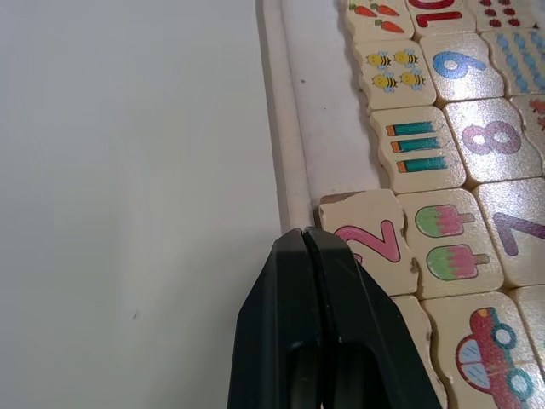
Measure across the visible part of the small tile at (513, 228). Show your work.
True span ≈ 3.6 cm
Edges: (508, 181), (521, 285)
Apparent span = √((521 - 508)² + (285 - 181)²) = 105 px
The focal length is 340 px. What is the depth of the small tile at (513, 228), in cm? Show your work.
Depth = focal length · true span / apparent span = 340 · 3.6 / 105 = 11.7 cm
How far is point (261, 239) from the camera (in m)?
0.11
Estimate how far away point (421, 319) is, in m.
0.10
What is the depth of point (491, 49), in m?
0.14
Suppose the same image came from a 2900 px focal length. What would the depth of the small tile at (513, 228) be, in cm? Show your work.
Depth = focal length · true span / apparent span = 2900 · 3.6 / 105 = 99.4 cm
